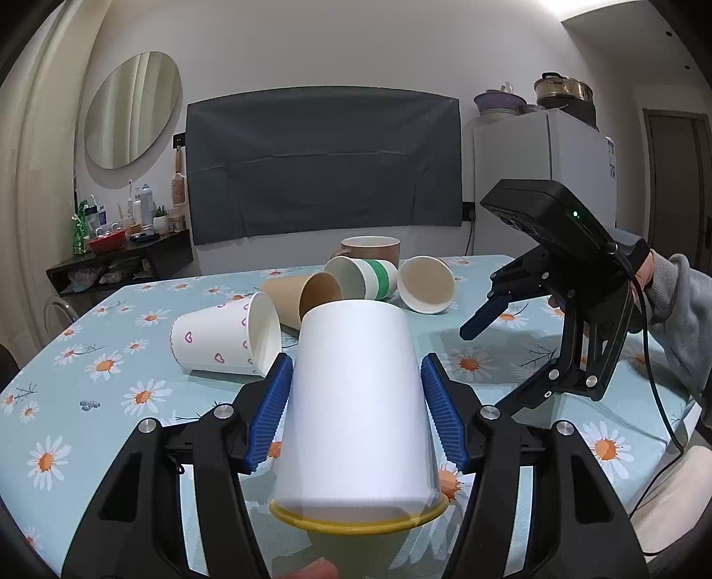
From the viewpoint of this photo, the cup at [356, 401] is 88 millimetres away.
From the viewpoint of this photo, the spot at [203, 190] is 916 millimetres away.
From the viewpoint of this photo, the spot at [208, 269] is 1022 millimetres away.
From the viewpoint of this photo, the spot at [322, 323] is 112 millimetres away.
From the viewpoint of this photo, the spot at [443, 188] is 1090 millimetres away.
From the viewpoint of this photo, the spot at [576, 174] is 585 millimetres away.
